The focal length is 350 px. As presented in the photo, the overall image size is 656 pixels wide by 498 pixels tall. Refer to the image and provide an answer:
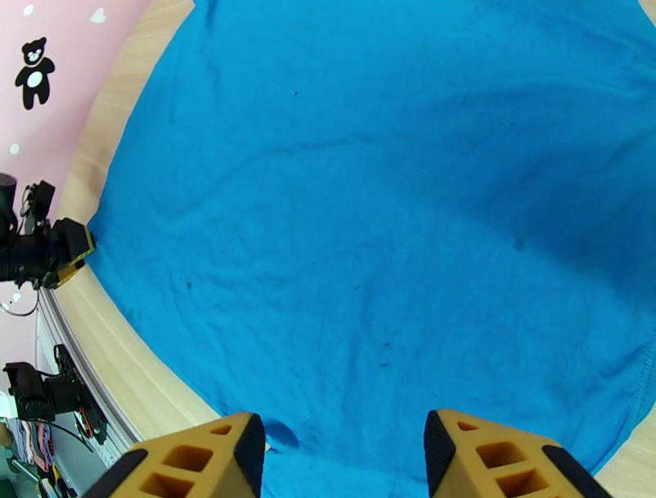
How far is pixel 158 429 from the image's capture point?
0.31 meters

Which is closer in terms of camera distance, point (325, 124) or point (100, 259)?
point (325, 124)

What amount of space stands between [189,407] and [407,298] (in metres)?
0.23

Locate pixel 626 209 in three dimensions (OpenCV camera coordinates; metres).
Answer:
(0.183, -0.030, 0.155)

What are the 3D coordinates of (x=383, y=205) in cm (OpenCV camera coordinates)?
(2.9, -3.3, 22.4)

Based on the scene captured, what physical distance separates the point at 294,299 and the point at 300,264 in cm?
2.5

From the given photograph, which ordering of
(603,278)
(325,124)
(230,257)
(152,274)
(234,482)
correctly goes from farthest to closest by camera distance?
(152,274) → (230,257) → (325,124) → (603,278) → (234,482)

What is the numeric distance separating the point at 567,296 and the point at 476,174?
0.10 meters

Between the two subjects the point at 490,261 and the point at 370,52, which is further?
the point at 370,52

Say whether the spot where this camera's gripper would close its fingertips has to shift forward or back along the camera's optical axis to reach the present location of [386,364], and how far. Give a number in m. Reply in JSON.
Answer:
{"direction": "forward", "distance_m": 0.125}

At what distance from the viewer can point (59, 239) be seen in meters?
0.31

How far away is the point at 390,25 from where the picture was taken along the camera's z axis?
23.0 cm

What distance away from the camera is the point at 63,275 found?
0.35 m

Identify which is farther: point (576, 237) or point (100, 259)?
point (100, 259)

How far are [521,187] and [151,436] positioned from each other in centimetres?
44.3

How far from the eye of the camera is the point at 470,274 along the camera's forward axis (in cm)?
19.8

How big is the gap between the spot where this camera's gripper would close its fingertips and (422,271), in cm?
13.6

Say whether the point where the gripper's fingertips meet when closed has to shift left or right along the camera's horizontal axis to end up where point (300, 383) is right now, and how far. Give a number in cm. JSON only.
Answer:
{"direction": "left", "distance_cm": 3.0}

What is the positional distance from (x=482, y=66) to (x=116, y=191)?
0.43 metres

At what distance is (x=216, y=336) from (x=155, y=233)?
135 millimetres

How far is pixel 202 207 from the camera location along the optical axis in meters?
0.29

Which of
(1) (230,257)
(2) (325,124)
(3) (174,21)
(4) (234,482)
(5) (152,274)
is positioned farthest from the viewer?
(3) (174,21)

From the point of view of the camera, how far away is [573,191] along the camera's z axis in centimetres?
17.3

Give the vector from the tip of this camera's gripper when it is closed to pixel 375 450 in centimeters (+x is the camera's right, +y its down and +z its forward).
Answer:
(2.4, 8.6, 12.1)

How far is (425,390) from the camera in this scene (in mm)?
203

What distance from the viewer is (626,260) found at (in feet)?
0.51

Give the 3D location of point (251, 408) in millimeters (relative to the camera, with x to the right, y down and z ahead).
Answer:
(-71, 123, 255)
